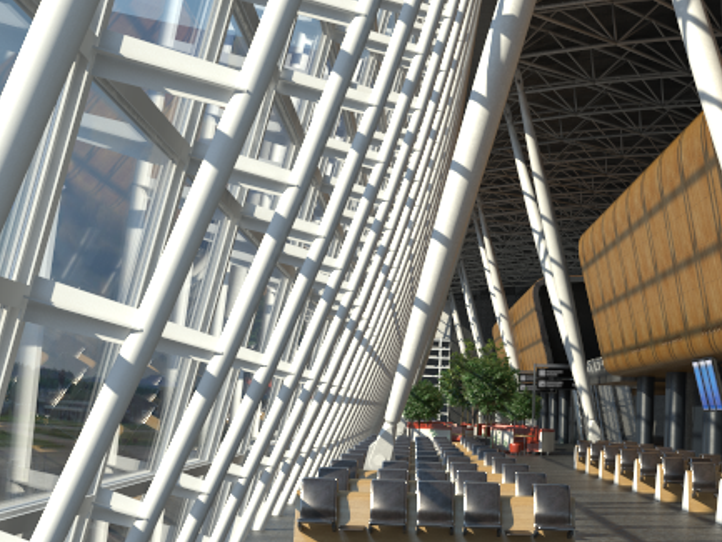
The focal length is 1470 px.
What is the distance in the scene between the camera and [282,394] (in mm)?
14428

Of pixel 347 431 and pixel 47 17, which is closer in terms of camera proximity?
pixel 47 17

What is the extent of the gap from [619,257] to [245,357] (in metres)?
34.0

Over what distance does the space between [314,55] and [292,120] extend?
1.14 meters

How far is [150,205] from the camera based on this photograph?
348 inches

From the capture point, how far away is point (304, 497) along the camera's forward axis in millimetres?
16862

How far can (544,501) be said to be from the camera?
1677cm

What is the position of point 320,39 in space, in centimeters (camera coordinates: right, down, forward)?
(-39, -221, 1452)

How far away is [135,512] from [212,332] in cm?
370

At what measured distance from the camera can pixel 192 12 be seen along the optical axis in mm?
8621

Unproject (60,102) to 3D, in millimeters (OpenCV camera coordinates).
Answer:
(-1302, -722, 6496)

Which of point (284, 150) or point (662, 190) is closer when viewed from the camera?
point (284, 150)

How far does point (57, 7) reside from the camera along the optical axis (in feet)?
12.3

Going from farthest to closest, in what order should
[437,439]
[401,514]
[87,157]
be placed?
[437,439] → [401,514] → [87,157]

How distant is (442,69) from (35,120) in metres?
16.7

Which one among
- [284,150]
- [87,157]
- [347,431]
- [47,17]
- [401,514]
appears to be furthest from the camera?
[347,431]

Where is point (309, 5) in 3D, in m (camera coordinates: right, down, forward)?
(-0.32, -1.62, 9.31)

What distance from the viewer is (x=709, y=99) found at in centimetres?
2703

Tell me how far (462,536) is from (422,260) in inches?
882

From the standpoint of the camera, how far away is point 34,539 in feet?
20.8

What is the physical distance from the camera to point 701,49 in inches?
1073

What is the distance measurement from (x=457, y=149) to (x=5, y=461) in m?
17.5
